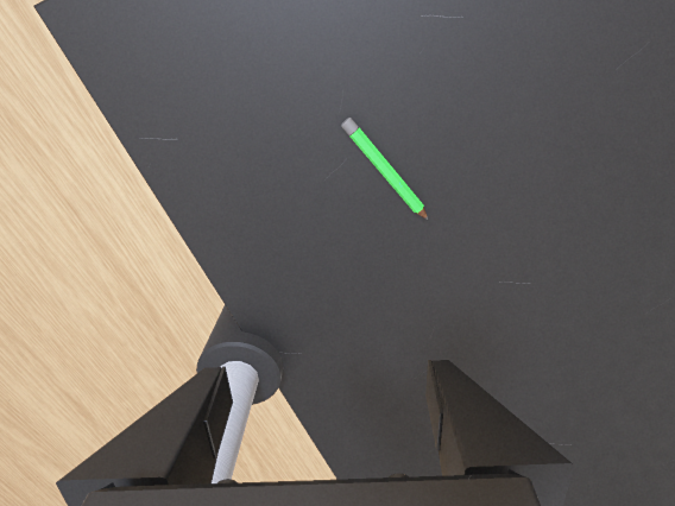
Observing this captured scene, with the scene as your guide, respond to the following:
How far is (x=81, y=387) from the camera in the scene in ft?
5.832

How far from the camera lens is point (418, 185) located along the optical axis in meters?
0.406

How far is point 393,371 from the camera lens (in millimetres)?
506

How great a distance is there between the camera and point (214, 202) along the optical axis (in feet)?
1.395

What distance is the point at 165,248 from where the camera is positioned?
1.478m

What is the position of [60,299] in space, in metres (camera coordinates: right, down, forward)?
(-0.924, 0.158, 1.592)

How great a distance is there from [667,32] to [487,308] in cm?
27.0

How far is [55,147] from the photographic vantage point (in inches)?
53.02

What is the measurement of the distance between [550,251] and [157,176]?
366mm

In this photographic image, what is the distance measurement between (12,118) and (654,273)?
1.530 m

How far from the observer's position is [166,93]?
383 millimetres

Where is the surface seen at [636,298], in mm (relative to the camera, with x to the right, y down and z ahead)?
(299, 46, 446)

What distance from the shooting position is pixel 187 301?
1.566 metres

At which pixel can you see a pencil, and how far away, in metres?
(383, 166), 0.390 metres
